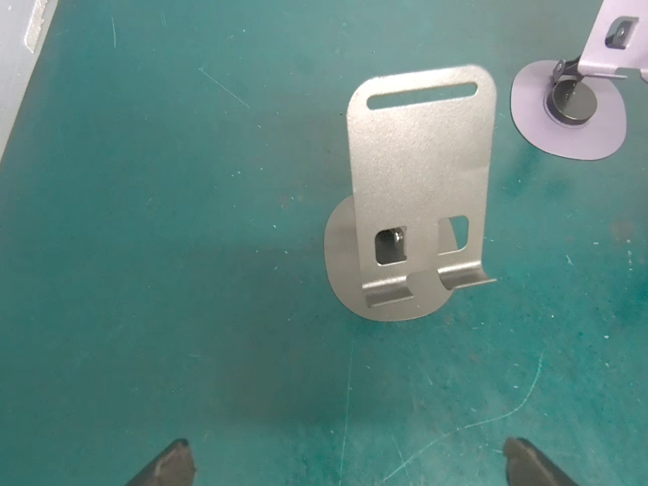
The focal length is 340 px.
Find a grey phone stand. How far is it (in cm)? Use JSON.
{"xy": [420, 188], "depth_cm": 13.8}
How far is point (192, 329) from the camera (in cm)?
19.4
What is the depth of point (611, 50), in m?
0.185
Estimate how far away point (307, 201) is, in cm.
22.1
